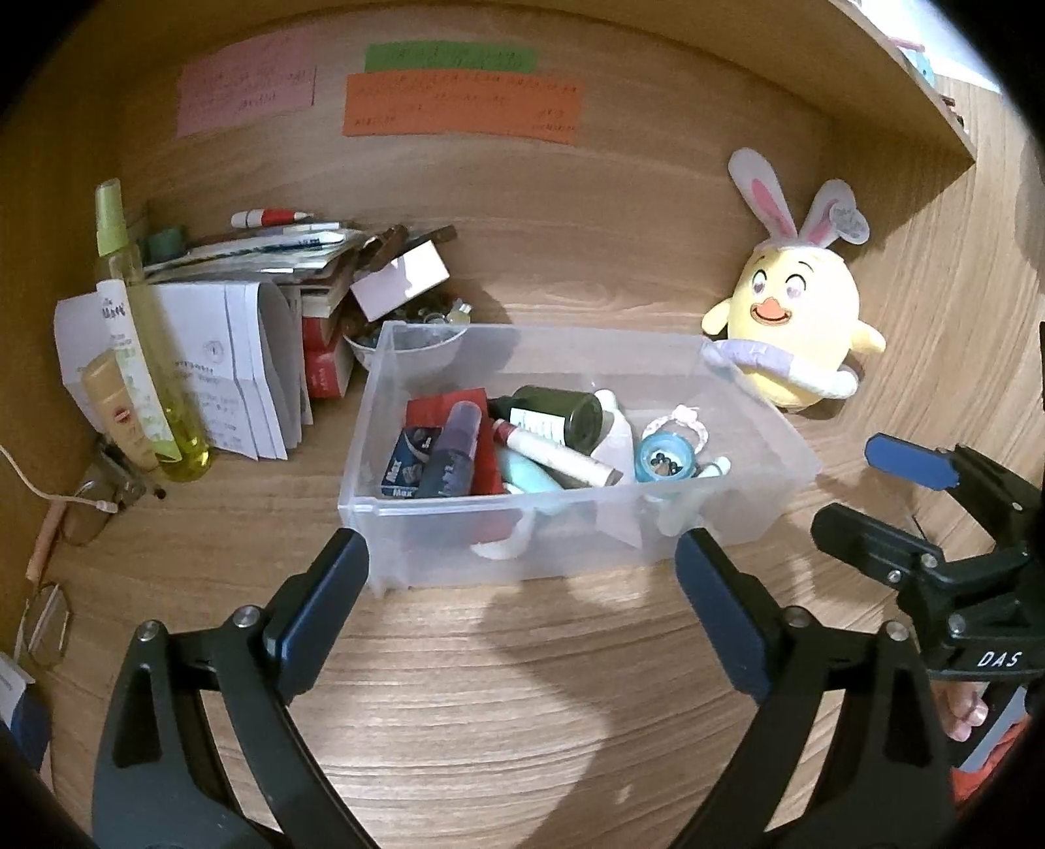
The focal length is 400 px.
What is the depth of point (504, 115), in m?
0.27
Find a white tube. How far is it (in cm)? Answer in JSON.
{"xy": [546, 452], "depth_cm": 23.9}
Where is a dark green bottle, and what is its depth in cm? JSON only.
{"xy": [567, 416], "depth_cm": 23.7}
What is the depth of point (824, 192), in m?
0.30
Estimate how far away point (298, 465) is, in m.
0.25
